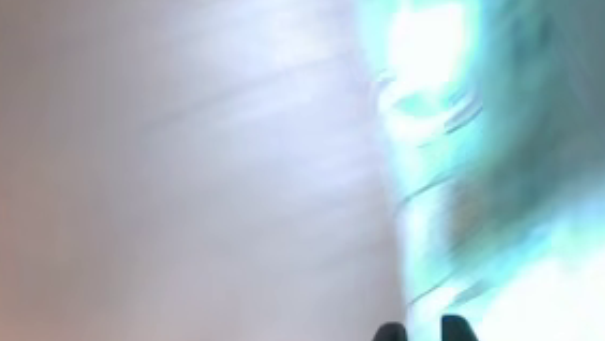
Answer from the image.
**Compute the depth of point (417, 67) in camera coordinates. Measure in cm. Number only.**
11.7

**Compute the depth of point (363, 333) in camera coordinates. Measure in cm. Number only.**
16.8

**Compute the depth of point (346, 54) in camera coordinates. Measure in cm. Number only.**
12.2

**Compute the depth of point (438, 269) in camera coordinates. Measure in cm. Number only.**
14.3

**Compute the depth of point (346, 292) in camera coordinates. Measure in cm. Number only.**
16.1

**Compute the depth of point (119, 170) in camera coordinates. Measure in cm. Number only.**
16.0

